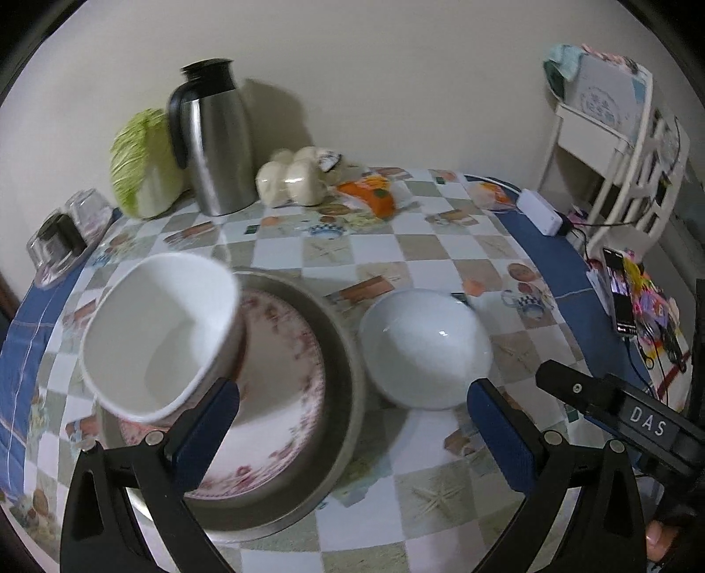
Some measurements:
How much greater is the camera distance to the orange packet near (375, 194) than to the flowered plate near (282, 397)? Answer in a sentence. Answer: With the flowered plate near (282, 397) set to zero depth, the orange packet near (375, 194) sits at 19.6 cm.
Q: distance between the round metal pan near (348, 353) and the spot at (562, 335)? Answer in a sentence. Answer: The Euclidean distance from the round metal pan near (348, 353) to the spot at (562, 335) measures 29.9 cm.
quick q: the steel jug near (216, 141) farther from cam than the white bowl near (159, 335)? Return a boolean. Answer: true
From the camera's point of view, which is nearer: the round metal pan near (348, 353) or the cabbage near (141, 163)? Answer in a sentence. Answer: Comparing the round metal pan near (348, 353) with the cabbage near (141, 163), the nearer to the camera is the round metal pan.
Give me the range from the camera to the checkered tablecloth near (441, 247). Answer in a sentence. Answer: The camera sees the checkered tablecloth near (441, 247) at a depth of 37.1 cm.
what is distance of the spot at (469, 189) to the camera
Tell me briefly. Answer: The spot at (469, 189) is at a depth of 47.8 cm.
